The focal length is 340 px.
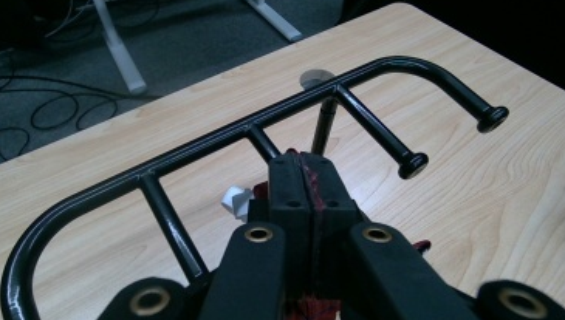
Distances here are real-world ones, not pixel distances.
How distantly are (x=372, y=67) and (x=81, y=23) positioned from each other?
1.867 meters

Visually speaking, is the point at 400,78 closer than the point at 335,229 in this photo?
No

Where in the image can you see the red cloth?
[311, 319]

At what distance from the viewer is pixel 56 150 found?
35.4cm

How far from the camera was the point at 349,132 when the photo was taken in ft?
1.275

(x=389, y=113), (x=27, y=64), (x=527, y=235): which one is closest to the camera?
(x=527, y=235)

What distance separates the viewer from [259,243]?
0.223ft

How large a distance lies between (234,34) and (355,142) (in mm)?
1375

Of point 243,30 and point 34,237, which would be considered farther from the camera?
point 243,30

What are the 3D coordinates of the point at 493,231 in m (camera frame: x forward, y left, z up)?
(0.321, -0.196, -0.066)

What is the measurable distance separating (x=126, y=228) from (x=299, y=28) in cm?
154.2

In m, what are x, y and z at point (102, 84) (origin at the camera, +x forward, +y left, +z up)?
(1.342, 0.739, 0.312)

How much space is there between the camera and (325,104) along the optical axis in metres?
0.158

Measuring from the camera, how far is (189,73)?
4.614 feet

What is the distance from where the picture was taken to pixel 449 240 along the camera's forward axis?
0.313 m

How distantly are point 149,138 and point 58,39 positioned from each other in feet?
5.057

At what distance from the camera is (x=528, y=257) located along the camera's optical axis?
307 millimetres

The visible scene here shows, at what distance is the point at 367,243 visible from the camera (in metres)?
0.068
